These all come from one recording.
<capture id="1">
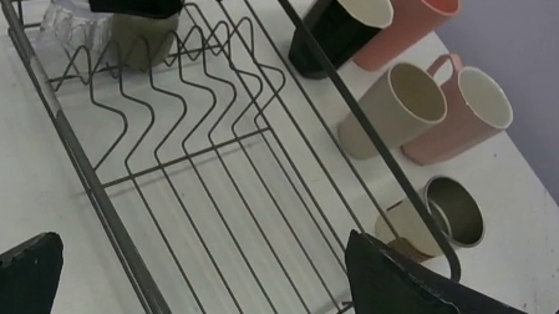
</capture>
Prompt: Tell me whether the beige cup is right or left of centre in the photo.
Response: right

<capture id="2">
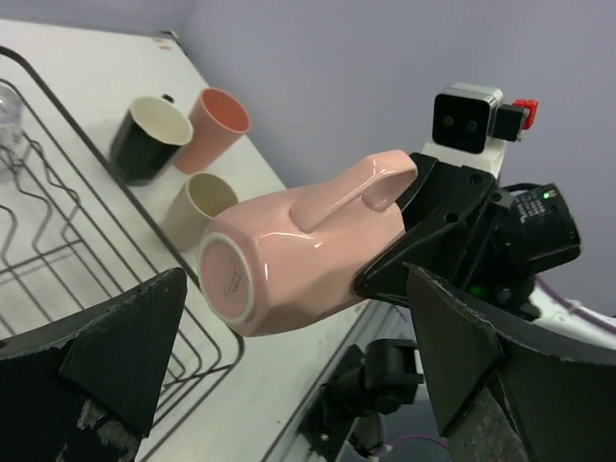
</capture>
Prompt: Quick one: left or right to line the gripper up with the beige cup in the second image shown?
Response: left

